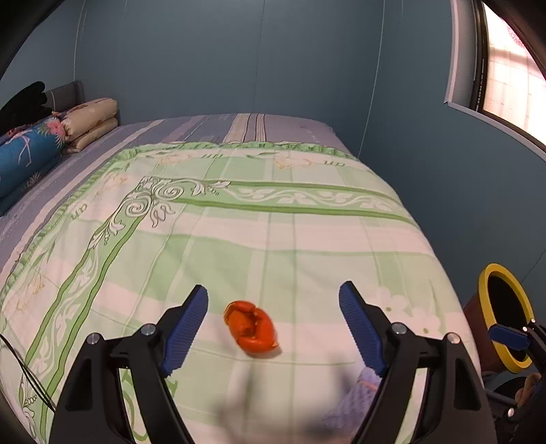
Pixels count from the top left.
Input: The spot at pixel x=155, y=111 from the spot at pixel x=280, y=408, distance? [metres] Just the number.
Output: 1.89
Input: Does the camera see the spot at pixel x=331, y=118 at a greater distance than the spot at pixel x=280, y=408? (yes/no)
Output: Yes
Input: How far does the spot at pixel x=373, y=132 lie from the point of view of this shot? [metres] Just the number.
Output: 1.28
Input: Now find how far the spot at pixel x=331, y=118 is from the spot at pixel x=373, y=139. [metres] Just the number.
Output: 0.35
Input: I'm trying to tell which is farther from the camera, the spot at pixel x=155, y=111 or the spot at pixel x=114, y=306.
Output: spot at pixel x=155, y=111
Input: Depth of the spot at pixel x=373, y=139 from the viewer? [metres] Just the number.
Output: 1.29
Input: Can you measure the spot at pixel x=210, y=299 to the spot at pixel x=114, y=306? [metres] Just the number.
Output: 0.15
Input: How far does the spot at pixel x=210, y=299 lie from the point of view of this shot? [metres] Just the number.
Output: 0.26
